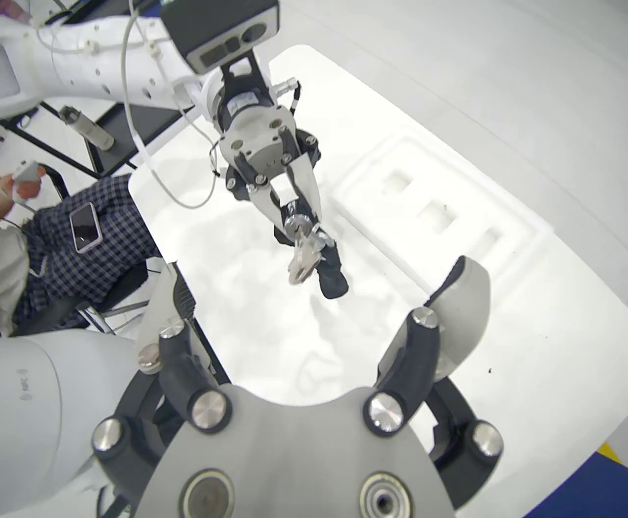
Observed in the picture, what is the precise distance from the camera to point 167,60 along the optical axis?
0.818 ft

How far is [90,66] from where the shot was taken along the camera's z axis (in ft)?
0.816

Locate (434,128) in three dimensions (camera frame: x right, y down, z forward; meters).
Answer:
(0.607, -0.584, 1.089)

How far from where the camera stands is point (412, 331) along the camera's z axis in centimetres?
7.7

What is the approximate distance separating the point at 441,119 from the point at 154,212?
1.273 metres

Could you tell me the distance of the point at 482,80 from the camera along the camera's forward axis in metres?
1.107

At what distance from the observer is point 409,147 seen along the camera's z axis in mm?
427

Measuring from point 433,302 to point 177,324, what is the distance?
0.094 m

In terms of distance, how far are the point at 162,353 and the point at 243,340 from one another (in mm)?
387

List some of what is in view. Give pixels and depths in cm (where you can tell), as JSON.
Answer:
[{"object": "silver key", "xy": [303, 257]}, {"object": "white foam tray", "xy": [441, 210], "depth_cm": 39.3}]

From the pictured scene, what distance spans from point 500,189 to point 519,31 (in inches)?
64.17

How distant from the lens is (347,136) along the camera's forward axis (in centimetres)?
48.7

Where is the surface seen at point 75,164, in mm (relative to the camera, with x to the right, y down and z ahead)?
(-839, -312, 791)

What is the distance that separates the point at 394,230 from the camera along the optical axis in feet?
1.300

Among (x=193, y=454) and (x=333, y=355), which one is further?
(x=333, y=355)

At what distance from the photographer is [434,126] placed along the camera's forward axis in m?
1.091

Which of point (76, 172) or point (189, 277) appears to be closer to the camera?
point (189, 277)

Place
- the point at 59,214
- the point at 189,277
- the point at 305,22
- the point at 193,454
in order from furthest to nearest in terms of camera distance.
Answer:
1. the point at 305,22
2. the point at 59,214
3. the point at 189,277
4. the point at 193,454
